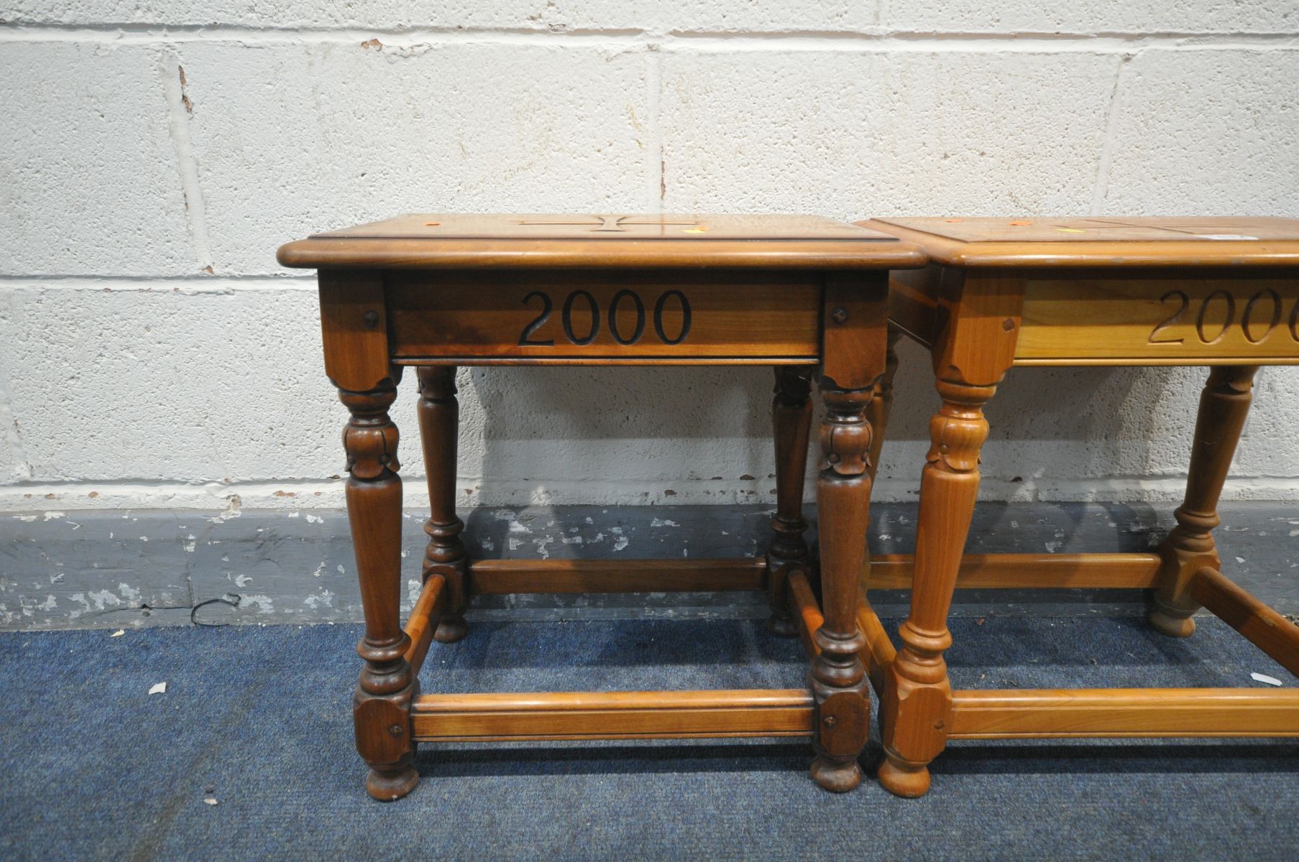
1. Let me know the length of the wooden stretcher bar located at [611, 715]. Give it in m. Return JSON.
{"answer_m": 0.309}
2. What is the maximum extent of the concrete block located at [408, 135] (m)? Return JSON.
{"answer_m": 0.427}
3. how big is the stool top located at [603, 244] lengthwise
Give it in m. Return JSON.
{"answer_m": 0.417}
